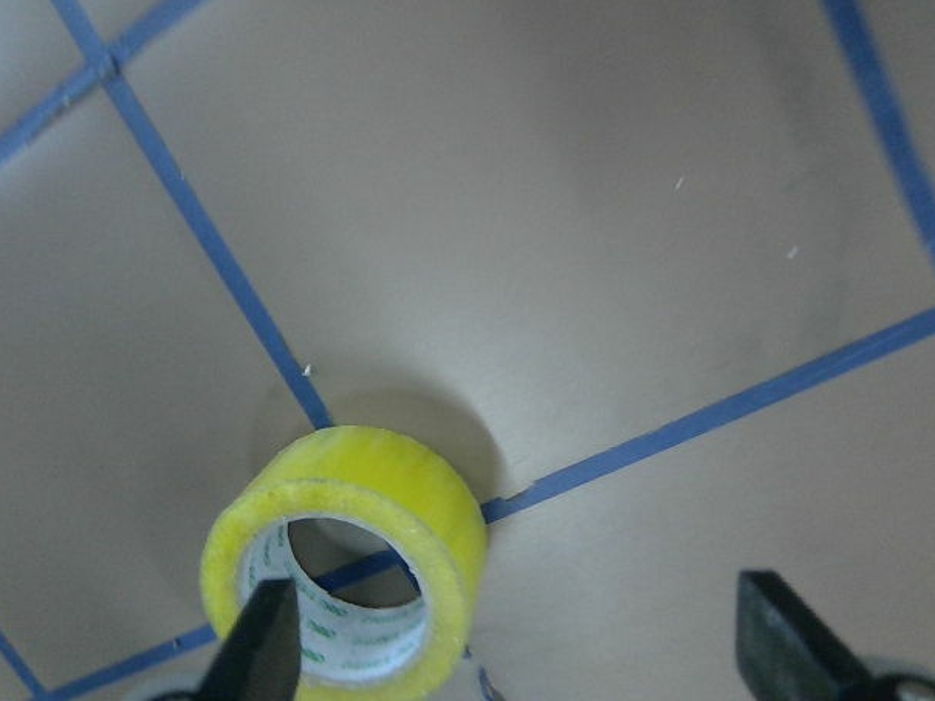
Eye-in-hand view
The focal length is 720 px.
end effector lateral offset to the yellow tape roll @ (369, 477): left by 4.7 cm
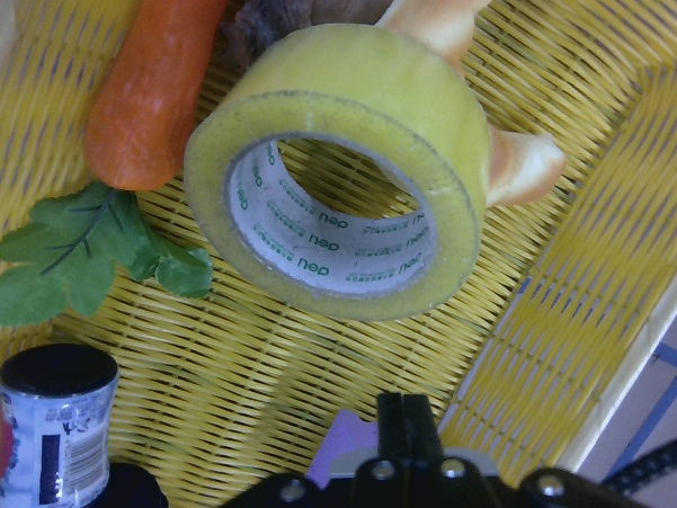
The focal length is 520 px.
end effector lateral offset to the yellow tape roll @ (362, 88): left by 1.2 cm
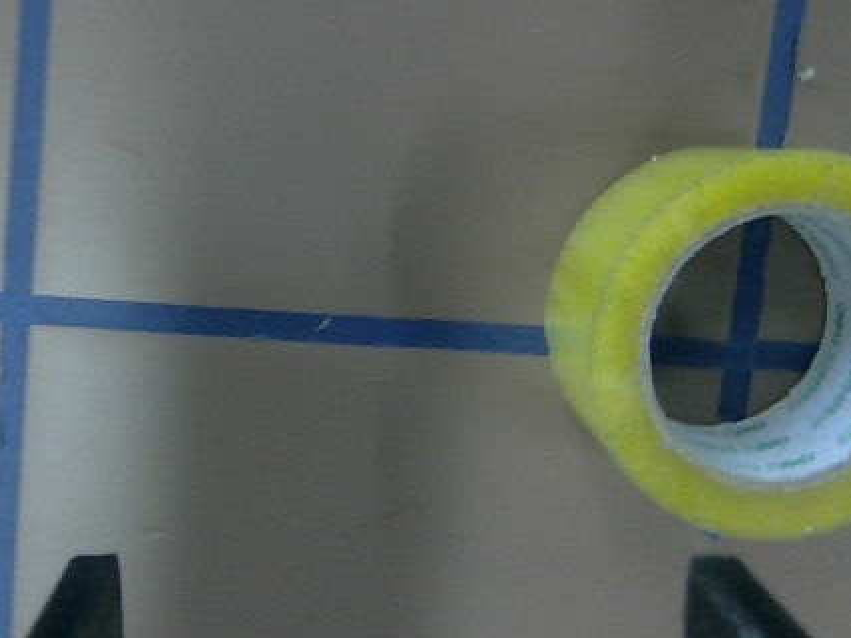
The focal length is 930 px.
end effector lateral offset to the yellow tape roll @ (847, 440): right by 14.4 cm
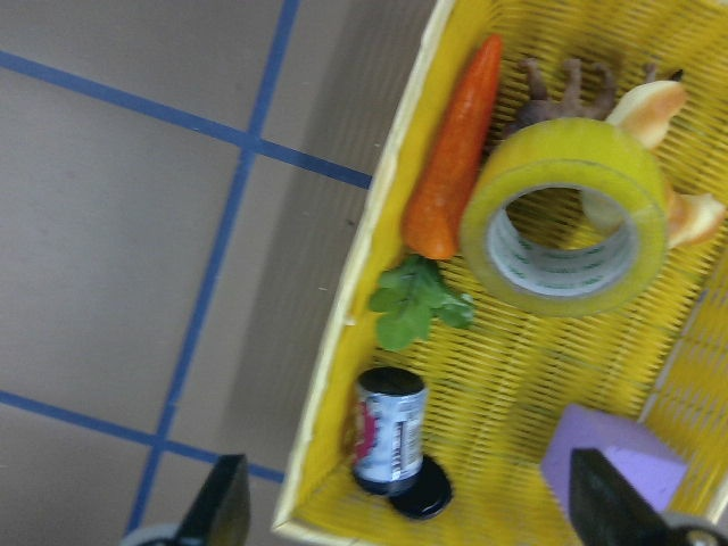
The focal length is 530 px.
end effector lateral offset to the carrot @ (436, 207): right by 3.2 cm
